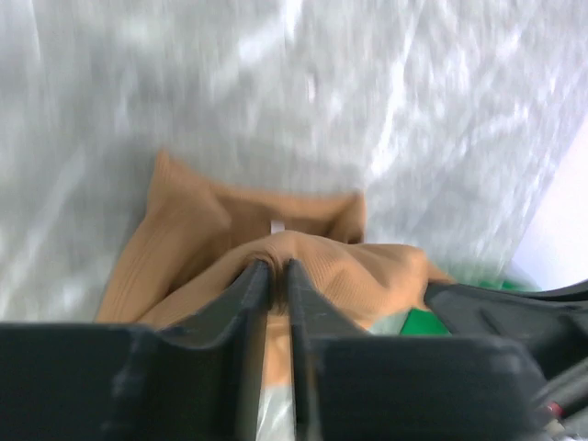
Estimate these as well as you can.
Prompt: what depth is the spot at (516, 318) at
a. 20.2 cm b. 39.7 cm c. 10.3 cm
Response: a.

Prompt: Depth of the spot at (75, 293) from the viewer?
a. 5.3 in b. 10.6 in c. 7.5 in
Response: c.

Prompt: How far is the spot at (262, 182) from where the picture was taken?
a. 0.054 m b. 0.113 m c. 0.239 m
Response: c.

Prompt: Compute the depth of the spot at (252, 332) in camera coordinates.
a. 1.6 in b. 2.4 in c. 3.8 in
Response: c.

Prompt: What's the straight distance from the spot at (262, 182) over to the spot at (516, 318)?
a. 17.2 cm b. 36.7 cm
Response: a.

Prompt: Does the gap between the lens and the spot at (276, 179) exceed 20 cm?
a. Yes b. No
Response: a.

